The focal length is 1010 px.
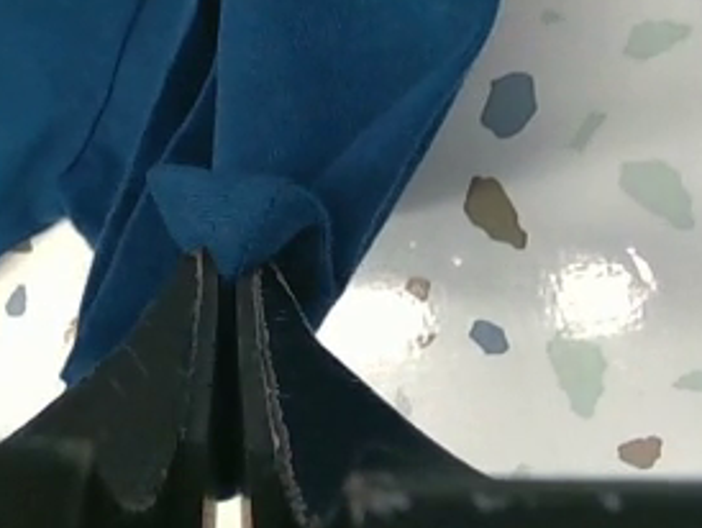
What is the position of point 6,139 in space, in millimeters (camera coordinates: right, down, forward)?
(-99, -35, 279)

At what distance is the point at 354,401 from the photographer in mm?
92

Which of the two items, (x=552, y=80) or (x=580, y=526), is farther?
(x=552, y=80)

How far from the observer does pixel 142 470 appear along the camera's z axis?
0.240 feet

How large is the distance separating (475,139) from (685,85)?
0.047 m

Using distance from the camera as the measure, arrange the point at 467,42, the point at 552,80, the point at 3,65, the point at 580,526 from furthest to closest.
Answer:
1. the point at 3,65
2. the point at 552,80
3. the point at 467,42
4. the point at 580,526

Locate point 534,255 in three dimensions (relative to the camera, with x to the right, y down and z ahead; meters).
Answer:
(0.042, -0.003, 0.245)

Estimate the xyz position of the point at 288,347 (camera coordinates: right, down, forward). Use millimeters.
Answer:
(-7, 8, 105)

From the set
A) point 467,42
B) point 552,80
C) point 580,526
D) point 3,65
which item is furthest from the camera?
point 3,65

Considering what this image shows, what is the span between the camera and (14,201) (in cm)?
28.4

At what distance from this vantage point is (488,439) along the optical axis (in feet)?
0.853

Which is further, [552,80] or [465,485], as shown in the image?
[552,80]

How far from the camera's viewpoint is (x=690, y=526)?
1.35 inches

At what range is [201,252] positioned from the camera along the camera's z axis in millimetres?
140

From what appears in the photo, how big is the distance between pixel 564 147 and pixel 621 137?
0.012m

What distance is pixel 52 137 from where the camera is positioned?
0.272 m

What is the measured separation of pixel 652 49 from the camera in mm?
225

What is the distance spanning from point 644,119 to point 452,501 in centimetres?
20.8

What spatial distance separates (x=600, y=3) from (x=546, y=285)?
0.066m

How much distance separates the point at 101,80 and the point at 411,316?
0.336 feet

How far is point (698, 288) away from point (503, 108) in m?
0.058

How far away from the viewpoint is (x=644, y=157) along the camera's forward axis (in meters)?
0.231

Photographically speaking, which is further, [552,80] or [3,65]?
[3,65]
